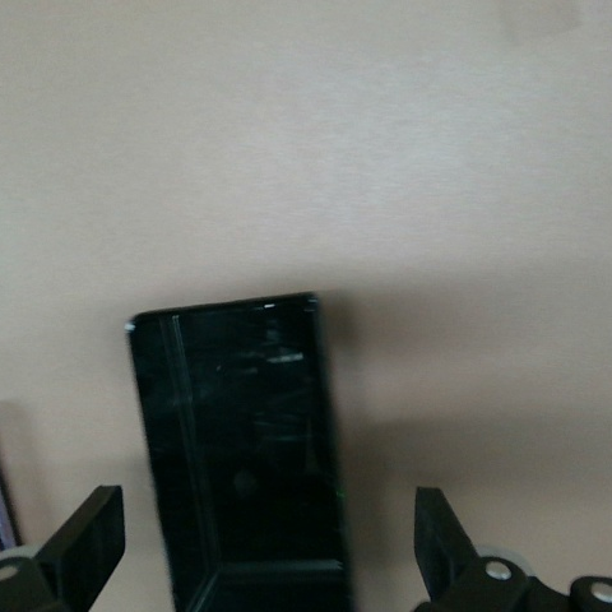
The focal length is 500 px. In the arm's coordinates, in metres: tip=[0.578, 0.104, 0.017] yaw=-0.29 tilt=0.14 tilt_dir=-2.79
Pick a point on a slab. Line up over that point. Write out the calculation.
Slab: at (241, 446)
Where the gripper would land: (273, 486)
Error right in the picture ≈ -0.011 m
Error up in the picture ≈ 0.015 m
Picture right, in the arm's axes = (cos(yaw), sin(yaw)) = (cos(-0.29), sin(-0.29)) = (0.958, -0.286)
Picture up, in the arm's axes = (-sin(yaw), cos(yaw)) = (0.286, 0.958)
Move = error right × picture right + error up × picture up = -0.011 × (0.958, -0.286) + 0.015 × (0.286, 0.958) = (-0.006, 0.018) m
Target = tip + move = (0.578, 0.104) + (-0.006, 0.018) = (0.572, 0.122) m
Distance to move = √((-0.006)² + 0.018²) = 0.019 m
Already lined up (within 0.02 m)? 0.019 < 0.02, so yes
